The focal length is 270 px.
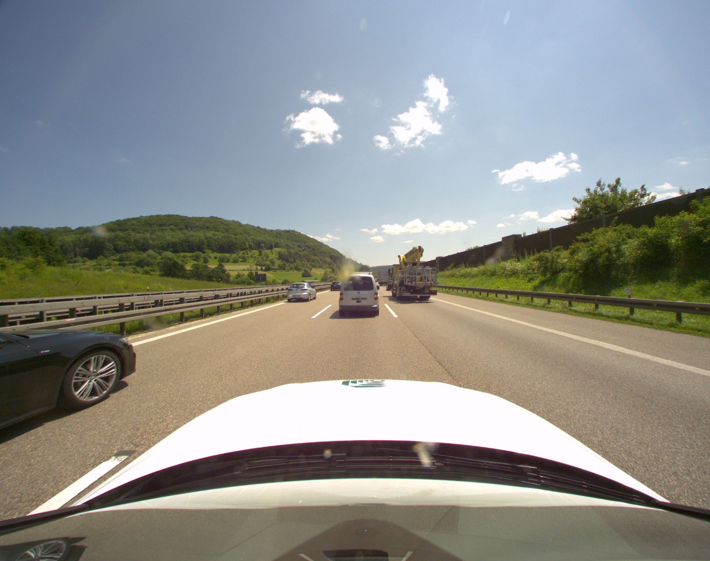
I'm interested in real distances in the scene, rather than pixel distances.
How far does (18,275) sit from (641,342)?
1753 inches

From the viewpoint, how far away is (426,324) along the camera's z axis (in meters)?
8.91

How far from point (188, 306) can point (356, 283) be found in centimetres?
684

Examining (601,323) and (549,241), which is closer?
(601,323)

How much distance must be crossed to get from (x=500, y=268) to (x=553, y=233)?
17.8 ft

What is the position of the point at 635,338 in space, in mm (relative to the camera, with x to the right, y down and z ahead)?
(6577, 1404, 6345)

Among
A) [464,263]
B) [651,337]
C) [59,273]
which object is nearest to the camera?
[651,337]

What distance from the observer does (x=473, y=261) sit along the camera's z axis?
129ft

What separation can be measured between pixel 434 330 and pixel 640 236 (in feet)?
42.3

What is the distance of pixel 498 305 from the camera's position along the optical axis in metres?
14.3

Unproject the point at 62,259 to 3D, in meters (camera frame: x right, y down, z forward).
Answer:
(-59.98, -3.90, 53.49)

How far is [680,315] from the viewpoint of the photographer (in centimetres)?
898

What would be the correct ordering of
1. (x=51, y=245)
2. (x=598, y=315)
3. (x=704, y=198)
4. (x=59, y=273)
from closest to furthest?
(x=598, y=315)
(x=704, y=198)
(x=59, y=273)
(x=51, y=245)

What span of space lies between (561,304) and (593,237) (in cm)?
532

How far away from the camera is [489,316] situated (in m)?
10.5

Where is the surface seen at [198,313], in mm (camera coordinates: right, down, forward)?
(-7444, 1569, 12252)

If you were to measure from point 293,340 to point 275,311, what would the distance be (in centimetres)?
745

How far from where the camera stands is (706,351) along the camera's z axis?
5144 millimetres

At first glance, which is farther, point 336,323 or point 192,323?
point 192,323

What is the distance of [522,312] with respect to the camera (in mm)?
11576

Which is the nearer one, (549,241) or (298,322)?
(298,322)

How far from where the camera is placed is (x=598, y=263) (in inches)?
548

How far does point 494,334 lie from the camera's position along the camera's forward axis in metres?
7.08
